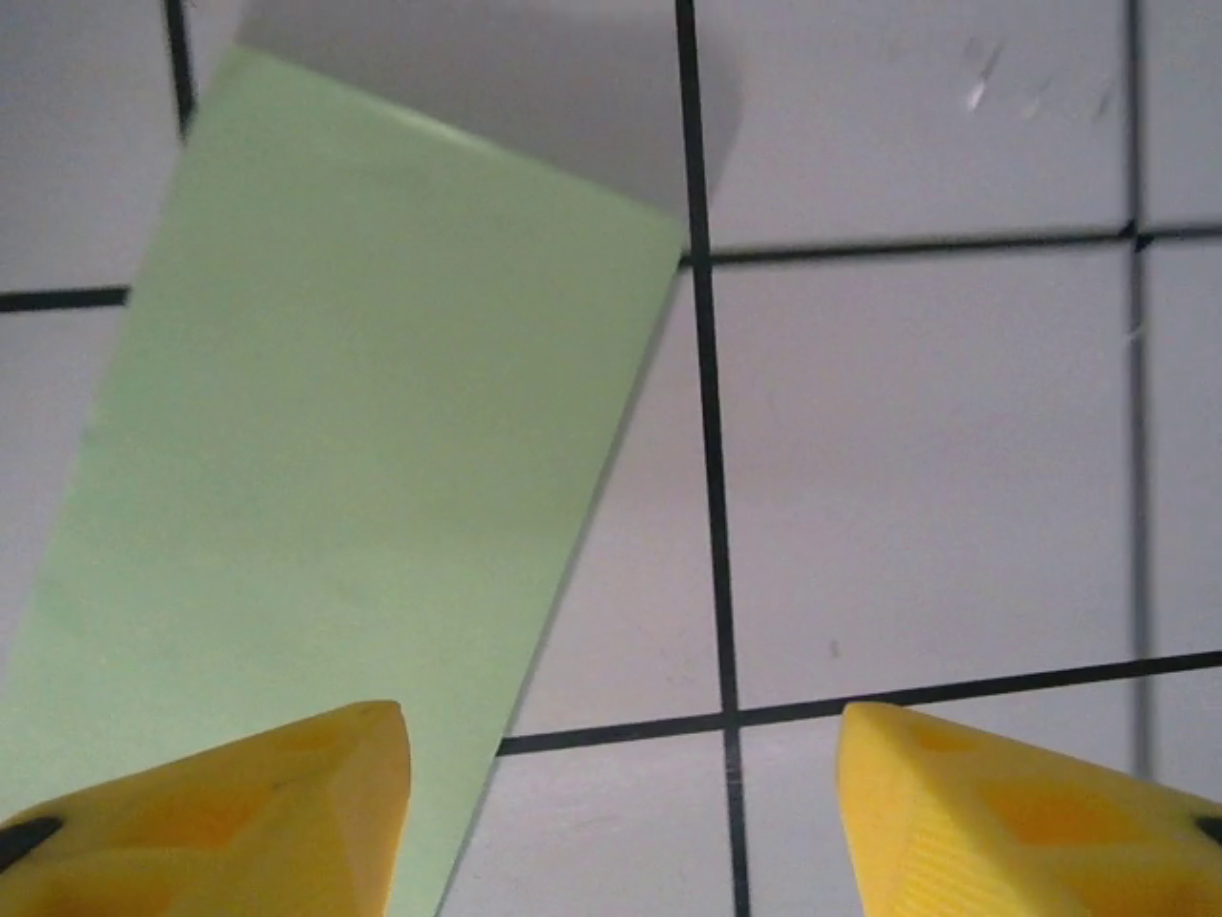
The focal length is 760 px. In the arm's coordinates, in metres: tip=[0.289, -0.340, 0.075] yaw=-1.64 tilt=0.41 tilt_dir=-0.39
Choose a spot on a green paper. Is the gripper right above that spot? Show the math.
Green paper: pixel (392, 319)
Spot straight below the gripper: (571, 601)
Offset right in the image: about -0.036 m
Offset up in the image: about 0.059 m
Image right, in the arm's axes = (cos(yaw), sin(yaw)) = (cos(-1.64), sin(-1.64)) = (-0.069, -0.998)
Image up, in the arm's axes = (-sin(yaw), cos(yaw)) = (0.998, -0.069)
Move = offset right * image right + offset up * image up = -0.036 * (-0.069, -0.998) + 0.059 * (0.998, -0.069) = (0.061, 0.032) m
New position = tip + move = (0.289, -0.340) + (0.061, 0.032) = (0.350, -0.308) m
Length of the move = sqrt(0.061^2 + 0.032^2) = 0.069 m
Lined up (within 0.02 m)? 0.069 >= 0.02, so no
